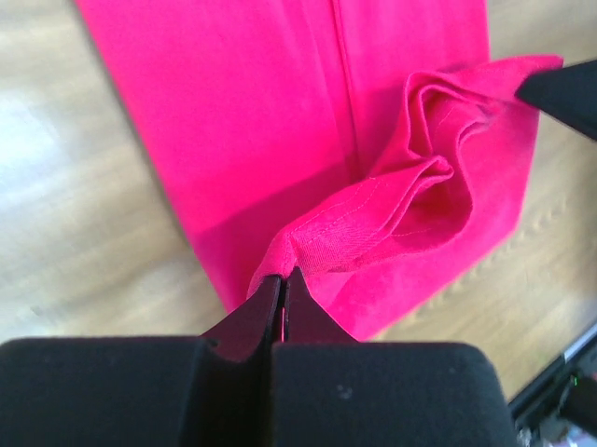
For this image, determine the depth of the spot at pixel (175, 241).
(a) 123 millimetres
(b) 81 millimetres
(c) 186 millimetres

(c) 186 millimetres

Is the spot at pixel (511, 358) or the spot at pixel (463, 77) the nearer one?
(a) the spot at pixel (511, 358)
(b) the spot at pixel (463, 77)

(b) the spot at pixel (463, 77)

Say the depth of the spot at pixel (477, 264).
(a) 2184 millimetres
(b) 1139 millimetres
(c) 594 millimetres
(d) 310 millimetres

(d) 310 millimetres

